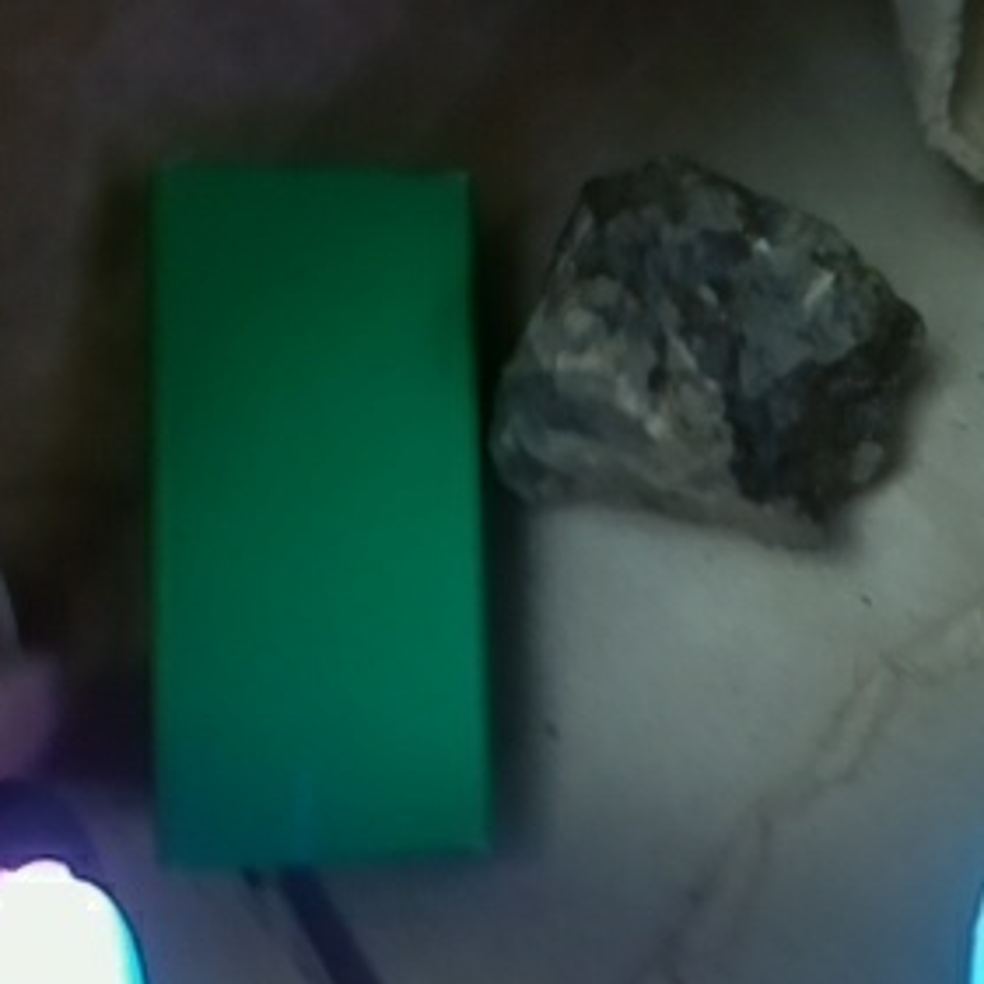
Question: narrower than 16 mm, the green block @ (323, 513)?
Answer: No.

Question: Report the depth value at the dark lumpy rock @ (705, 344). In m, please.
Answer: Close to 0.089 m.

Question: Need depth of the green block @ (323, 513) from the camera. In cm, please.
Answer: I'd say 9.9 cm.

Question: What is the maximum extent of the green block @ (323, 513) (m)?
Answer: Maybe 0.060 m.

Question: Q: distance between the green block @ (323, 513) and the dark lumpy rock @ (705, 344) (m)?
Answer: Close to 0.035 m.

